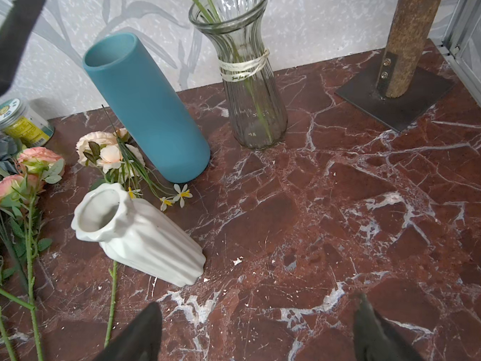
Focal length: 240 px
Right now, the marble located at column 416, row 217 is 12.5 inches from the gripper tips.
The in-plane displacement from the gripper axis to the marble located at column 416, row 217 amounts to 8.5 inches right and 4.1 inches down.
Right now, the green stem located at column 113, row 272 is 14.1 inches from the gripper tips.
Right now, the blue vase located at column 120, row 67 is 11.2 inches from the gripper tips.
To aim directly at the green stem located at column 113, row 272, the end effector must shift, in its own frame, down.
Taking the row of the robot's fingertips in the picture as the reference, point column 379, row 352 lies below it.
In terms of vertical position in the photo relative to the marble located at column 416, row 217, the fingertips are further down.
